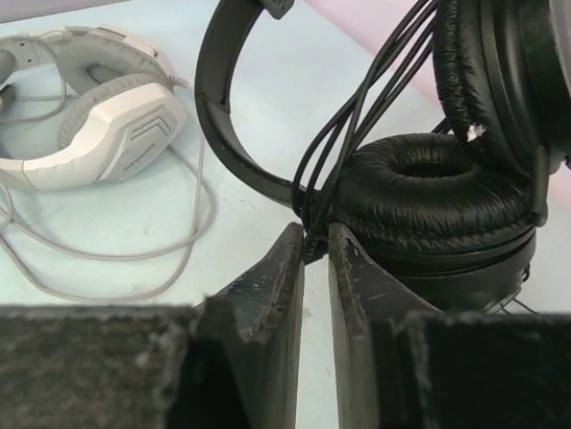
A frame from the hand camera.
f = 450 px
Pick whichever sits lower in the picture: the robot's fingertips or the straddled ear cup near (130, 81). the robot's fingertips
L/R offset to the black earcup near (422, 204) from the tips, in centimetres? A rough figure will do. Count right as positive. 3
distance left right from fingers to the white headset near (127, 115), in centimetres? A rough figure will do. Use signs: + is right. -16
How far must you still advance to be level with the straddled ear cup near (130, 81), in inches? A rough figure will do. 10
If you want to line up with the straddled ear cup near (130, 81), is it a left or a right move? left
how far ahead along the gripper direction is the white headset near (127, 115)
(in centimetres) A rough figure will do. 21
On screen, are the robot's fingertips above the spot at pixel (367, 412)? yes
